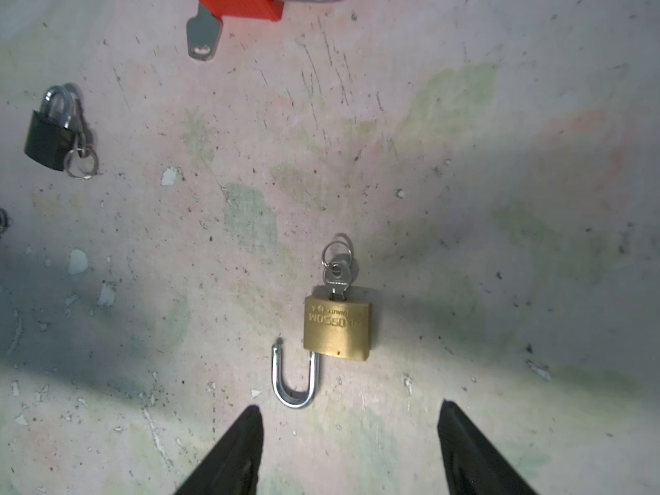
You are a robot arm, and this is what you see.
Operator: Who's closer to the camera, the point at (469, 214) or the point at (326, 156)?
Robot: The point at (469, 214).
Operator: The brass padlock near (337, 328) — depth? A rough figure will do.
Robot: 14 cm.
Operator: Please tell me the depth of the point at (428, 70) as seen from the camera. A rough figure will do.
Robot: 13 cm.
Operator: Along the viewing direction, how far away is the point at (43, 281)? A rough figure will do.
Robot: 23 cm.
